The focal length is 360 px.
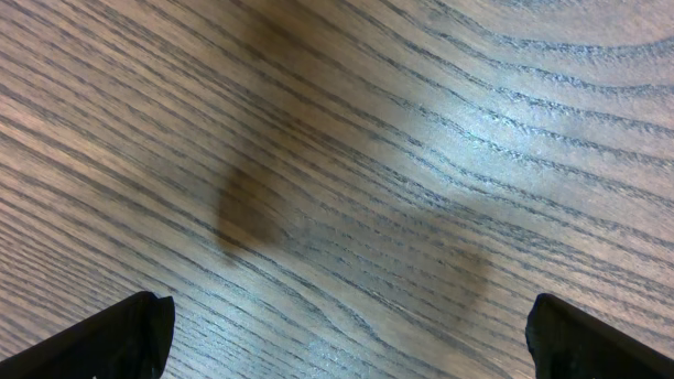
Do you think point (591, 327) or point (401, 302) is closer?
point (591, 327)

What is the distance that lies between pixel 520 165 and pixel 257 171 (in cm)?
8.2

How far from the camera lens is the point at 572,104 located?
0.10 metres

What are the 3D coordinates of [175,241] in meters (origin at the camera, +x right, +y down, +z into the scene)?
(-0.055, 0.018, 0.121)

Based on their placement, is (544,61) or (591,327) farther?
(544,61)

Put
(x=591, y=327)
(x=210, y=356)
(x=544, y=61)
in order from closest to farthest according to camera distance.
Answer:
(x=591, y=327) → (x=544, y=61) → (x=210, y=356)

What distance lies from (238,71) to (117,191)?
57 millimetres

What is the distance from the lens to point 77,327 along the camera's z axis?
70 mm

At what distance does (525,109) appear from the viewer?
0.11 metres

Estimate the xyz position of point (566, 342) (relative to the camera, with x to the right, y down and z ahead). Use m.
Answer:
(0.050, 0.033, 0.078)

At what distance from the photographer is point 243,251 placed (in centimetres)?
12.0

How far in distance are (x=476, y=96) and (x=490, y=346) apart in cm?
8.5

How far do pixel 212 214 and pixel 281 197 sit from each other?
0.079ft

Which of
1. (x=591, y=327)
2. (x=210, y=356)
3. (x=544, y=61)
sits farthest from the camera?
(x=210, y=356)

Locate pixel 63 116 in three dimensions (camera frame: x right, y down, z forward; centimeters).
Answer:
(-8.8, -2.3, 11.3)

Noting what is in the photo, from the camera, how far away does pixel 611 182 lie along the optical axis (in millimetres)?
110

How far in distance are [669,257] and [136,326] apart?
0.513 feet

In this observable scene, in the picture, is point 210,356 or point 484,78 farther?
point 210,356

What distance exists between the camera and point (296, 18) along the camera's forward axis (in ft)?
0.34

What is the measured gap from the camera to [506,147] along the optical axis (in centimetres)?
10.9

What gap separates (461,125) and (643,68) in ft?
0.18

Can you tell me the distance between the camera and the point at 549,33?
102 mm

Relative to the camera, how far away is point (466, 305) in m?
0.12
